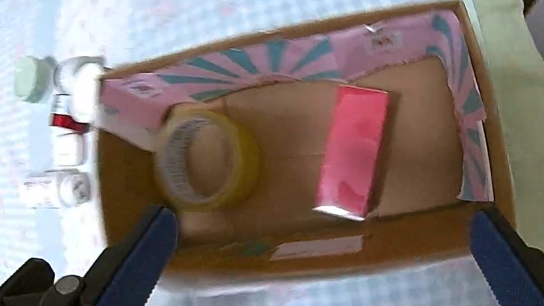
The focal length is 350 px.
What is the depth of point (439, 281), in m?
0.264
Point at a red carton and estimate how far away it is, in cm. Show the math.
Position in the image: (352, 159)
Endpoints: (340, 217), (366, 87)
Apparent size = √((366 − 340)² + (217 − 87)²) = 133 px
Physical size ≈ 10.4 cm
Depth = focal length × physical size / apparent size = 350 × 10.4 / 133 = 27.4 cm
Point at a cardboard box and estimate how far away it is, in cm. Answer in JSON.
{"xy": [320, 260], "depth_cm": 21.3}
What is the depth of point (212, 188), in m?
0.315
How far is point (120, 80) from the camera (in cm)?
26.3
